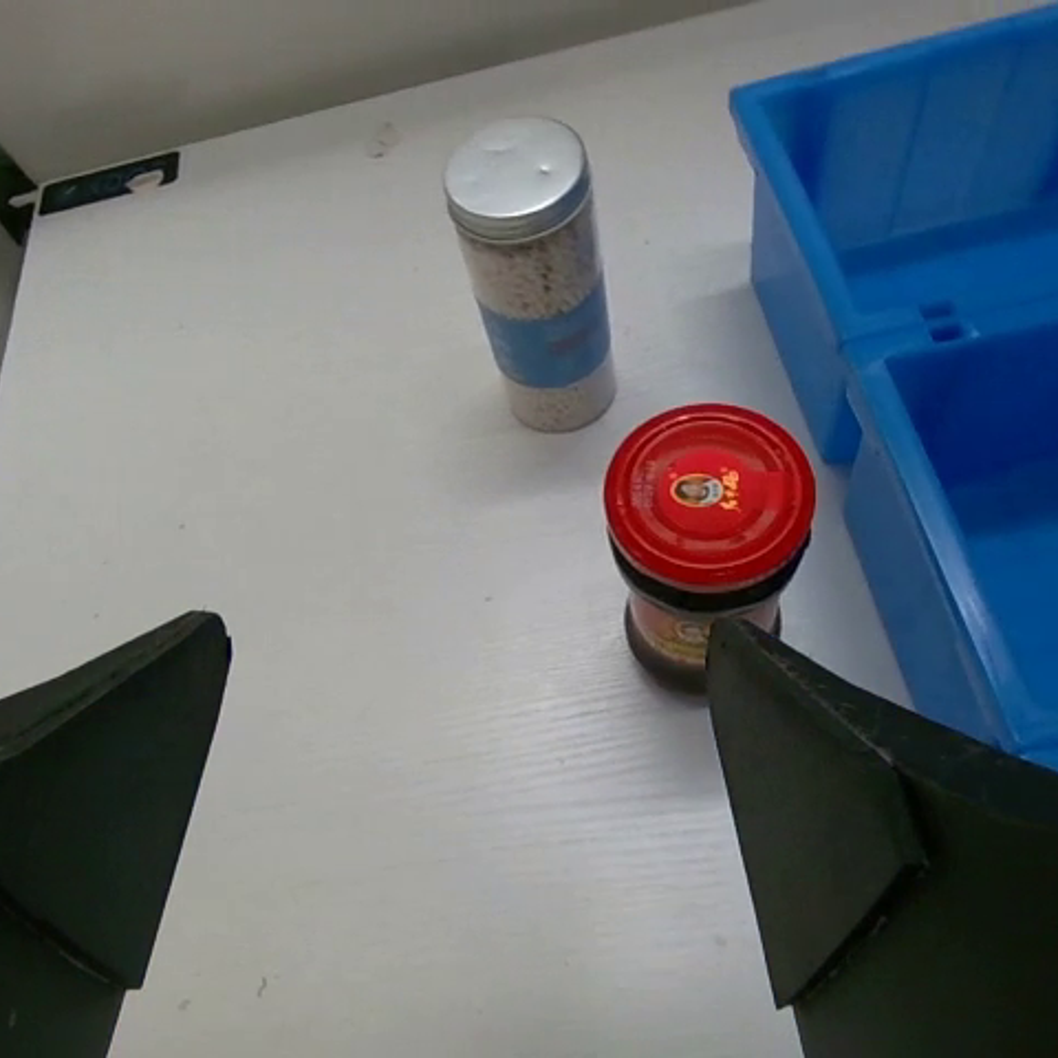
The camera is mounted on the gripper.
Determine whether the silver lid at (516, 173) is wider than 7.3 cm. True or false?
False
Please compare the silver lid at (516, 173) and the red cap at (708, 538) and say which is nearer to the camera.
The red cap
